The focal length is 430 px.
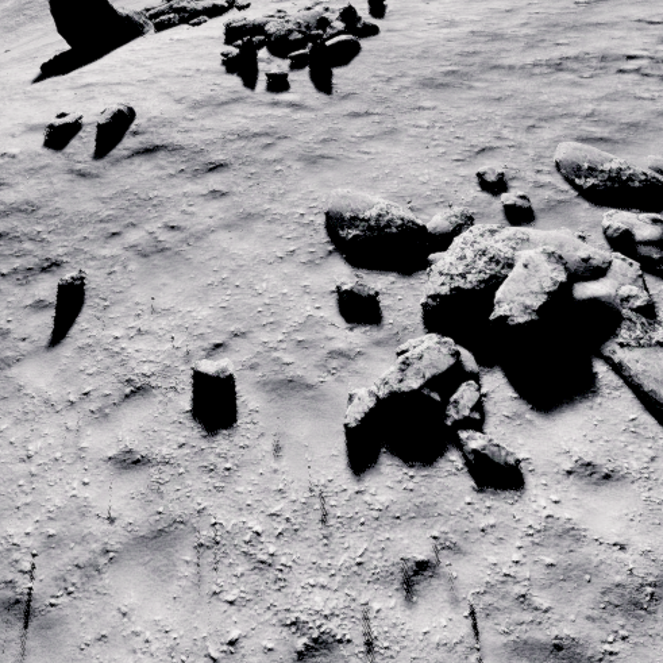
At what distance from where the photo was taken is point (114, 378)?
6.67m

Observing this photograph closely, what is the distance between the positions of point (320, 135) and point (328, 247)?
3.94 metres

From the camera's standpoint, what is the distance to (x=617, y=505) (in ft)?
17.4

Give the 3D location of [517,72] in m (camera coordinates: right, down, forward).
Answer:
(4.80, -6.77, 11.46)

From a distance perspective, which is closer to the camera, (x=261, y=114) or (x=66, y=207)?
(x=66, y=207)

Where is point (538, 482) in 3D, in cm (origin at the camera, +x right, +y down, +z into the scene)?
(244, 179, 545)

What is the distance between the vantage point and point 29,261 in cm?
860

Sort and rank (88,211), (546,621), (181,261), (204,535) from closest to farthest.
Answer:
(546,621) < (204,535) < (181,261) < (88,211)

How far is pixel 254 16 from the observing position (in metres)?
16.6

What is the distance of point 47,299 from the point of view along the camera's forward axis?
795cm

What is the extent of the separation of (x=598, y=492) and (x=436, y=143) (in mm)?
7550

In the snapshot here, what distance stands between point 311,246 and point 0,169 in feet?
30.5

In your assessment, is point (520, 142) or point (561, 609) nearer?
point (561, 609)

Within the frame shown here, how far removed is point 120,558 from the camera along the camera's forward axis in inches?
204

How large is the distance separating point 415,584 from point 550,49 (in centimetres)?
1363

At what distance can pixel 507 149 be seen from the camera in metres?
9.50

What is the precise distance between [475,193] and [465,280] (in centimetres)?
278

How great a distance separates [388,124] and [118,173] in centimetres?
667

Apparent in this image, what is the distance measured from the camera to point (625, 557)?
4978mm

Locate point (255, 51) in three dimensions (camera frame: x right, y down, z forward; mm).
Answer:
(-2350, -8602, 12834)

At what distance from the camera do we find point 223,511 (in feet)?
17.8

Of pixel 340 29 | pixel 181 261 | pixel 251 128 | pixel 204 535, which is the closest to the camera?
pixel 204 535

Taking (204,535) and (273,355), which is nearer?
(204,535)
